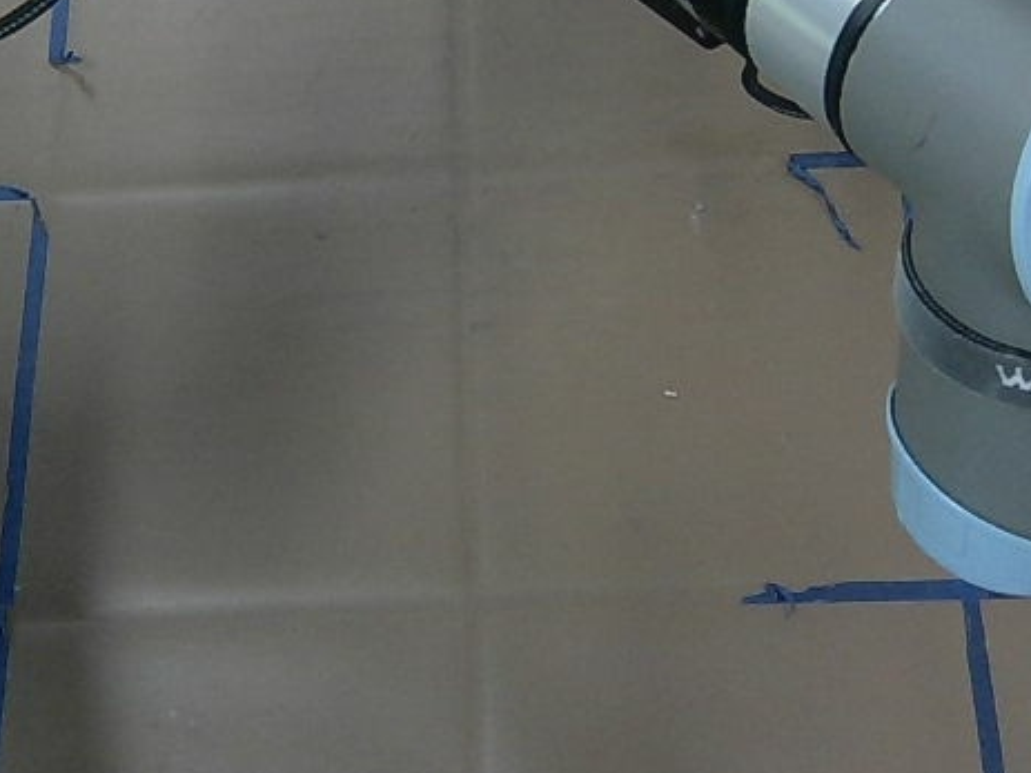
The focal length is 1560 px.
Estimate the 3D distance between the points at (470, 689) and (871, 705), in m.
0.195
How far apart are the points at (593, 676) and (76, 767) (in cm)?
25.9
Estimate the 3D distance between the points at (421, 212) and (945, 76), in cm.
50.4
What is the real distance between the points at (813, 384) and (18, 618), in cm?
43.1
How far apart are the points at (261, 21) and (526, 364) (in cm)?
26.9
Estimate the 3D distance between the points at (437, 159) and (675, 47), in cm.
15.5
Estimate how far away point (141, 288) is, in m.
0.867
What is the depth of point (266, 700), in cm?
77.1
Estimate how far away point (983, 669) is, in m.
0.762
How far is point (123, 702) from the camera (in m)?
0.775
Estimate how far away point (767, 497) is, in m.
0.800
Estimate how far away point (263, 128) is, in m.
0.904
